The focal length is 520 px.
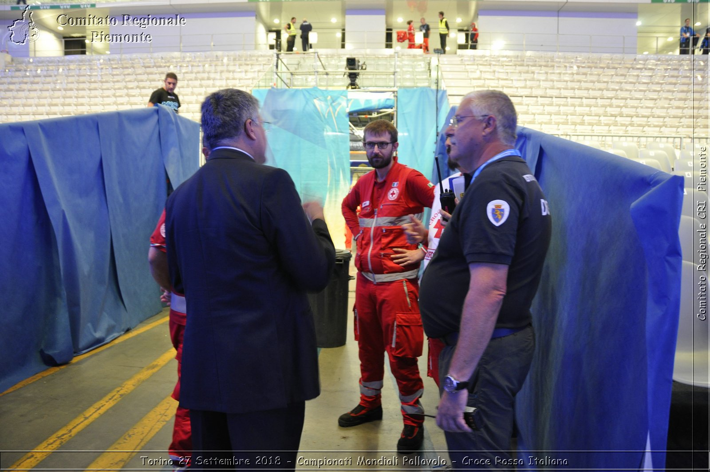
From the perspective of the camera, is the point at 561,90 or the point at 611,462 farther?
the point at 561,90

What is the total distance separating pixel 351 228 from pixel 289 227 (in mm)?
2408

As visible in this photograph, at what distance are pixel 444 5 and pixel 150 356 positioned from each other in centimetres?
2644

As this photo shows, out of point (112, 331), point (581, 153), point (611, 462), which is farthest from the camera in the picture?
point (112, 331)

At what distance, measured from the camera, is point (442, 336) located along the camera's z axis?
2104 mm

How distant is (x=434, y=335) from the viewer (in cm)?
211

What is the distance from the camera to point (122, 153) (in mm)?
6027

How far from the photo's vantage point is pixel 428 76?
16109mm

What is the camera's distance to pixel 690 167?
777 centimetres

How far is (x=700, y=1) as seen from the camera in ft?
80.1

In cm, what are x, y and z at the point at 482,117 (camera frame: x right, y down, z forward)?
(50, -46, 204)

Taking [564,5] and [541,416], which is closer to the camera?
[541,416]

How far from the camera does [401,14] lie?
91.0 feet

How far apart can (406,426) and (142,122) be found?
498 centimetres

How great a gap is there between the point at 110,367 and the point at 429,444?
9.89ft

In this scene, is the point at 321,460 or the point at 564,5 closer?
the point at 321,460

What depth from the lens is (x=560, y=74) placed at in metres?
19.7

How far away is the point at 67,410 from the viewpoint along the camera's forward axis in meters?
3.83

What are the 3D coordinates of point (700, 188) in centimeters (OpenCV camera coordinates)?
(227, -31, 344)

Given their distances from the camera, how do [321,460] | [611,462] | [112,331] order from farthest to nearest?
[112,331], [321,460], [611,462]

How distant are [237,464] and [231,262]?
0.71 m

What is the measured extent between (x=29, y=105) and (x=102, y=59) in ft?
13.5

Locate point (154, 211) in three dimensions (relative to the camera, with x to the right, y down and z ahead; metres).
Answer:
(-2.58, -0.31, 6.72)
